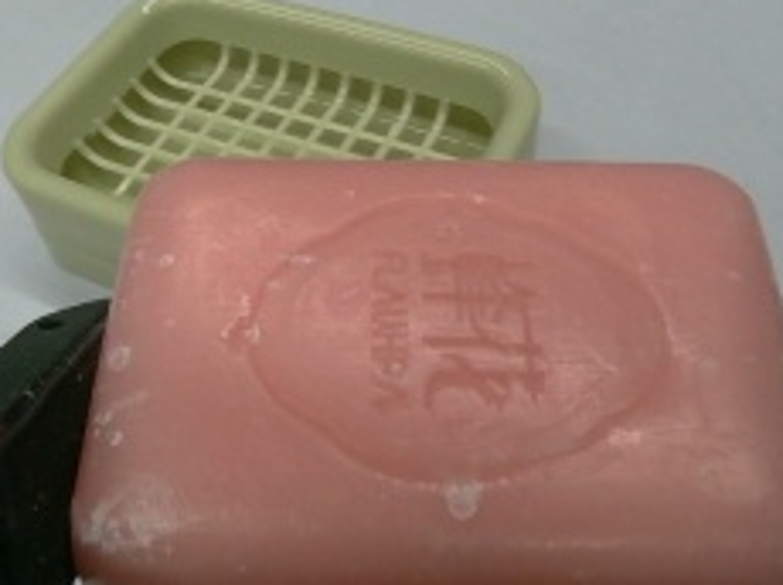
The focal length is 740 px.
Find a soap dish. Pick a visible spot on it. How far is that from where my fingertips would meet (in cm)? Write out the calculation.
Where the fingertips would meet: pixel (424, 369), depth ≈ 11.2 cm
Soap dish: pixel (226, 73), depth ≈ 21.8 cm
Forward = object depth - fingertip depth = 21.8 - 11.2 = 10.6 cm
Right of the fingertips ≈ -5.0 cm
Down from the fingertips ≈ -8.0 cm
Total distance = sqrt(forward^2 + right^2 + down^2) = sqrt(10.6^2 + (-5.0)^2 + (-8.0)^2) = 14.2 cm
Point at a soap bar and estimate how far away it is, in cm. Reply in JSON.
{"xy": [451, 399], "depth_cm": 7.4}
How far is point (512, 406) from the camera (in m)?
0.074
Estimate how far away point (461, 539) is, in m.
0.068
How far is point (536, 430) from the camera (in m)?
0.073
